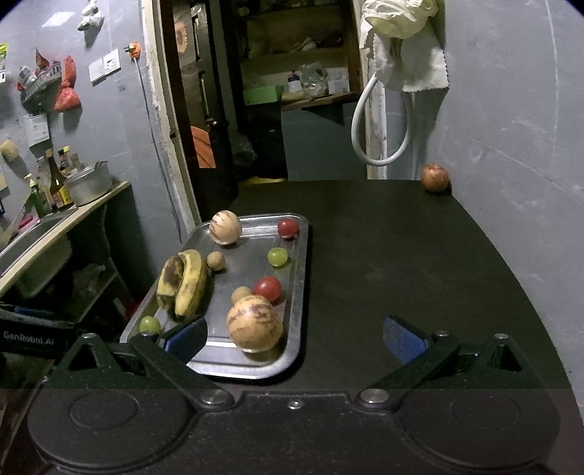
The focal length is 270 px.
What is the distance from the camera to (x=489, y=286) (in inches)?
11.27

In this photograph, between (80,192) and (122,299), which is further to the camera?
(122,299)

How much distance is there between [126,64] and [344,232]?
1011mm

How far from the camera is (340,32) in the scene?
154.6cm

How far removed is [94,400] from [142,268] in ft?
4.527

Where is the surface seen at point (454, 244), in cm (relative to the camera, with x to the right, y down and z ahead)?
(24.4, -1.2, 37.1)

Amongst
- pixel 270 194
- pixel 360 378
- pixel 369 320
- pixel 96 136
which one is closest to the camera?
pixel 360 378

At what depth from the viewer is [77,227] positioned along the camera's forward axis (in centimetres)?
93.4

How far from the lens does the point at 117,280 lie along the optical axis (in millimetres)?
1118

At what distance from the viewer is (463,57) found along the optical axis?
0.339 meters

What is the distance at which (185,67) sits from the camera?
4.404ft

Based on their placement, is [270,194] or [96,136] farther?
[96,136]

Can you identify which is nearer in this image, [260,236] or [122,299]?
[260,236]

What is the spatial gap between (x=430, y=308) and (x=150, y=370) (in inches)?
11.34

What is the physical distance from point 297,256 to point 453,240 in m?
0.248

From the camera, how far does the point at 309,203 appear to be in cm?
53.8

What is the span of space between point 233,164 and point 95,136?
93.0cm

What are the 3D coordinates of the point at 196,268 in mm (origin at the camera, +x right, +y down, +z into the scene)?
(-128, 21, 336)

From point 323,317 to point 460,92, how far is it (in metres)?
0.495

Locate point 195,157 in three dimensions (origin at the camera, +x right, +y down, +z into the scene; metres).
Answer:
(-0.419, -0.397, 1.045)

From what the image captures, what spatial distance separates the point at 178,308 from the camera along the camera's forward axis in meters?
0.286

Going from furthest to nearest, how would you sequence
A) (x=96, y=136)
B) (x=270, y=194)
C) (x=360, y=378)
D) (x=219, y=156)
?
1. (x=219, y=156)
2. (x=96, y=136)
3. (x=270, y=194)
4. (x=360, y=378)

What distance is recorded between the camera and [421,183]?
550 millimetres
